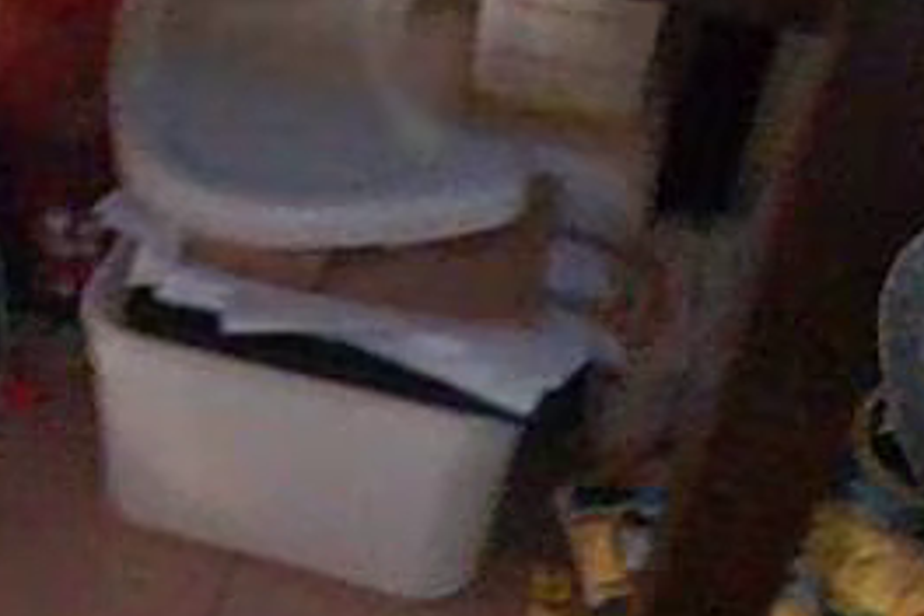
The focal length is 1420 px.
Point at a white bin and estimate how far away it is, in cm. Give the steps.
Position in the image: (351, 484)
Edges: (97, 367), (481, 545)
Size in the image = √((481 − 97)² + (545 − 367)²) = 423 px
Physical size ≈ 28.5 cm
Distance = focal length × physical size ÷ size in the image = 1420 × 28.5 ÷ 423 = 95.7 cm
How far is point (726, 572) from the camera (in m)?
0.660
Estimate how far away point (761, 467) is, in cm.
61.2
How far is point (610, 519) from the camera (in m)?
0.941
